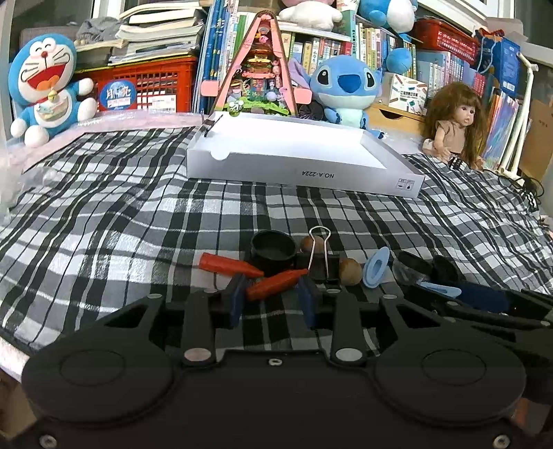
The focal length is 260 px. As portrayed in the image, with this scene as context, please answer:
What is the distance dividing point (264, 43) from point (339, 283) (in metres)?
0.444

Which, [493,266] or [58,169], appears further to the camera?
[58,169]

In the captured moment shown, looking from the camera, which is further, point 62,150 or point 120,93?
point 120,93

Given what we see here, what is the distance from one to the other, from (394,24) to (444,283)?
69.9 cm

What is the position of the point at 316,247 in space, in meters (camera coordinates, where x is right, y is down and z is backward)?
(0.031, 0.022, -0.191)

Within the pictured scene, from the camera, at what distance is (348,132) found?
0.477m

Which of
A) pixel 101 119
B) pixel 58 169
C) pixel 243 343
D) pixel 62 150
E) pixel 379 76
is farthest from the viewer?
pixel 379 76

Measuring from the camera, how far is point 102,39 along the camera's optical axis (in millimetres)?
395

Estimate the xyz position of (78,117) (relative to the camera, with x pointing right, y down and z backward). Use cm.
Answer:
(-43.9, -22.4, -41.8)

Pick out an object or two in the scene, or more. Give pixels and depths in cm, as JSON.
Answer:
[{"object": "blue clip", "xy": [376, 267], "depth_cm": 18.5}, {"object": "white shallow box", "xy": [301, 162], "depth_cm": 27.4}, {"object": "binder clip", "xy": [320, 259], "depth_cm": 18.7}, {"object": "black cup", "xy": [273, 250], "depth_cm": 18.8}]

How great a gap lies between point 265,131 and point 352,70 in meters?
0.215

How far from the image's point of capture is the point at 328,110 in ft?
1.661

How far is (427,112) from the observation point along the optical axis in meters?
0.561

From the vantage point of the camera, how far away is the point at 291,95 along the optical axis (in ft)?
1.508

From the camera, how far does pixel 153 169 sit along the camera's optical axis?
284 mm

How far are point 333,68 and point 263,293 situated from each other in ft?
1.518

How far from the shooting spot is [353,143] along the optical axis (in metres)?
0.478

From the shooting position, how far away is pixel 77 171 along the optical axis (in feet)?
0.865
